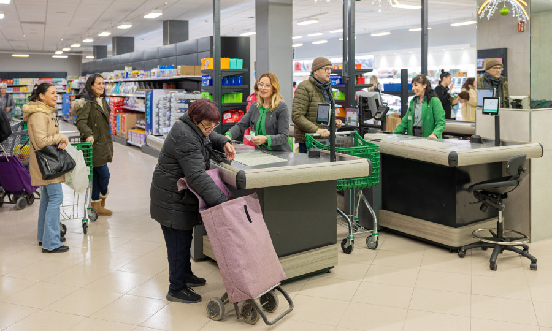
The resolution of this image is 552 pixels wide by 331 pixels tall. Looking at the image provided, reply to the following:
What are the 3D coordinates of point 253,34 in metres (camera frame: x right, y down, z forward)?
(-0.84, -4.79, 18.55)

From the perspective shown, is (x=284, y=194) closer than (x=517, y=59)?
Yes

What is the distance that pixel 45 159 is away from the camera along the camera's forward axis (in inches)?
178

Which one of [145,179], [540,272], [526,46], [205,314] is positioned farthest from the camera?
[145,179]

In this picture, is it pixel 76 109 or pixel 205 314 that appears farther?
pixel 76 109

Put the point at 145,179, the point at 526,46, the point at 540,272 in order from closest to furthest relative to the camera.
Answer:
the point at 540,272
the point at 526,46
the point at 145,179

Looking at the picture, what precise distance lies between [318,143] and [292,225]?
84 centimetres

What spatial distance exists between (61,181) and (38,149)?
368 mm

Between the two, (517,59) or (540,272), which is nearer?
(540,272)

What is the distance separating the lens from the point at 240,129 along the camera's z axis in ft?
15.1

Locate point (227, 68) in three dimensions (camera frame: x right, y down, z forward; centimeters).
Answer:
(-71, -143, 756)

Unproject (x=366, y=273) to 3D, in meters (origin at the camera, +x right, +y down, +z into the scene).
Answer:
(0.72, 0.86, 4.04)

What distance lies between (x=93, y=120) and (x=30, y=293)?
2.49 meters

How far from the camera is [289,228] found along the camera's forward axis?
12.2 feet

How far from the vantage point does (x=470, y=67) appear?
15.4 meters

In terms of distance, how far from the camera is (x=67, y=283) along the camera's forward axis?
3900mm

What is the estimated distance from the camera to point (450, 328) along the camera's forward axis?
10.0 feet

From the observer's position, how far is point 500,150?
4387mm

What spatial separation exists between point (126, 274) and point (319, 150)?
184 centimetres

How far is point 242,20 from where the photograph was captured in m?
16.0

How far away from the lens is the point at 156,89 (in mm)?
12406

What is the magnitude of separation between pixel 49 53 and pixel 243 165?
28.4m

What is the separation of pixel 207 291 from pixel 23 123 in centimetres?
592
